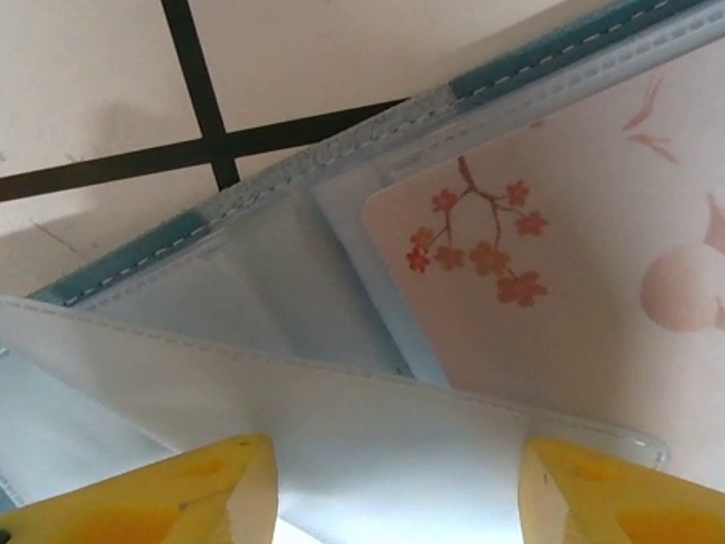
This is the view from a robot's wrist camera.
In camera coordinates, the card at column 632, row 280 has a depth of 3.4 inches.
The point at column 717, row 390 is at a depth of 3.6 inches.
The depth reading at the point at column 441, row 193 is 3.3 inches.
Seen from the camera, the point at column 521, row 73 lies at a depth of 3.2 inches.
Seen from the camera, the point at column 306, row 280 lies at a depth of 3.7 inches.
